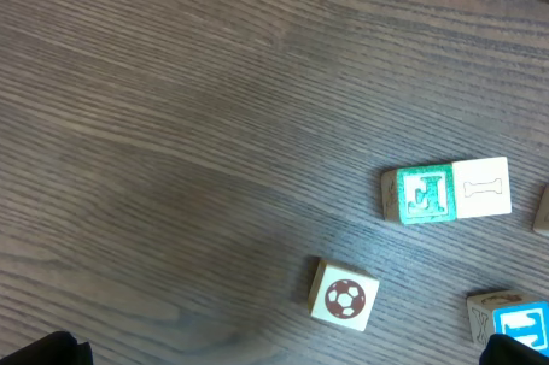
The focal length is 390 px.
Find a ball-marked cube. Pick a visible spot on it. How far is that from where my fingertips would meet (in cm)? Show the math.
Where the fingertips would meet: at (266, 356), depth ≈ 9.5 cm
Ball-marked cube: at (343, 294), depth ≈ 21.1 cm
Ahead = object depth - fingertip depth = 21.1 - 9.5 = 11.6 cm
Right of the fingertips ≈ 4.0 cm
Down from the fingertips ≈ 0.7 cm
Total distance = √(ahead² + right² + down²) = √(11.6² + 4.0² + 0.7²) = 12.3 cm
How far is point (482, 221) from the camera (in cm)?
24.0
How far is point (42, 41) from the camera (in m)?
0.24
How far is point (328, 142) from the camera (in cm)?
24.0
